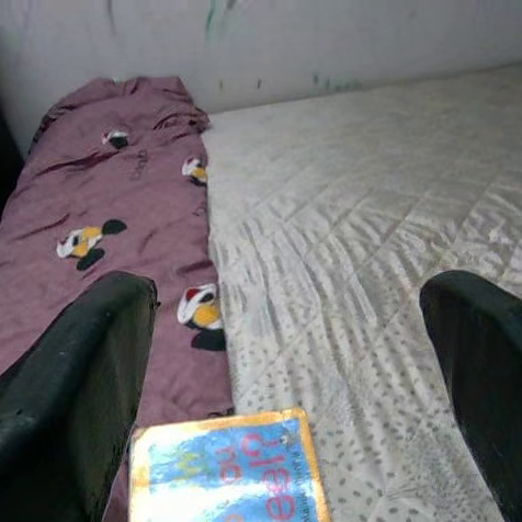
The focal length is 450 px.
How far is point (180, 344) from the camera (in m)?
0.596
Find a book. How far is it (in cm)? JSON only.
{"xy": [227, 483], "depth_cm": 43.6}
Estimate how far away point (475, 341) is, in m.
0.083
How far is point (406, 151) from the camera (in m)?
1.040
